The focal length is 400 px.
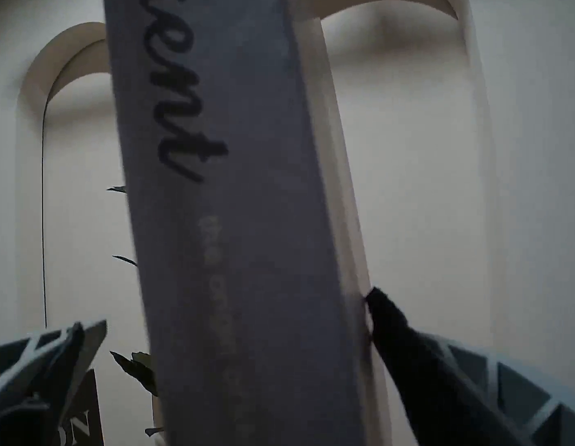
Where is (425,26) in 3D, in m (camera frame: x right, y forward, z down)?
(0.540, 1.499, -0.751)

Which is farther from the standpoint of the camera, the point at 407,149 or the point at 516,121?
the point at 407,149

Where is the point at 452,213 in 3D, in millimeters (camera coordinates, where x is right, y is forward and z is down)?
(592, 1451, -34)

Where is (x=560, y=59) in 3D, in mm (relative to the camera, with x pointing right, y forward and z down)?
(879, 1199, -512)

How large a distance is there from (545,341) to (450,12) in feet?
3.947

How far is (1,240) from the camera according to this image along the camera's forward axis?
1.788 metres

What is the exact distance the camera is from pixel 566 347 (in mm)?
1170

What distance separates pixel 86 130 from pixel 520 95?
1880 millimetres

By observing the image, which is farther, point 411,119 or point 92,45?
point 92,45

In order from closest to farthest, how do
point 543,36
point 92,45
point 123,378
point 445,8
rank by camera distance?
point 543,36, point 445,8, point 123,378, point 92,45

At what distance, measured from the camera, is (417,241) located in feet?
4.858

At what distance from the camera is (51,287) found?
191.7cm

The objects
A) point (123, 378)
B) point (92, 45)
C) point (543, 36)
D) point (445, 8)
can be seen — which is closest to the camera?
point (543, 36)

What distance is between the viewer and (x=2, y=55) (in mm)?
1825

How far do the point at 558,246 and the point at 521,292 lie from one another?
6.94 inches

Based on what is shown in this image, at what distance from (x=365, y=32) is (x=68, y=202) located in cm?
161.9

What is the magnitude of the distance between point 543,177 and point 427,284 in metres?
0.525

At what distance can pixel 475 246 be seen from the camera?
1.424 m

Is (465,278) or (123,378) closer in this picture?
(465,278)

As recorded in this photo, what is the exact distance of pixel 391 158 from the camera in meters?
1.516

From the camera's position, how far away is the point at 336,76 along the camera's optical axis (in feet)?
5.196

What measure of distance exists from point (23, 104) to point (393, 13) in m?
1.827

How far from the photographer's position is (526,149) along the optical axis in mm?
1224
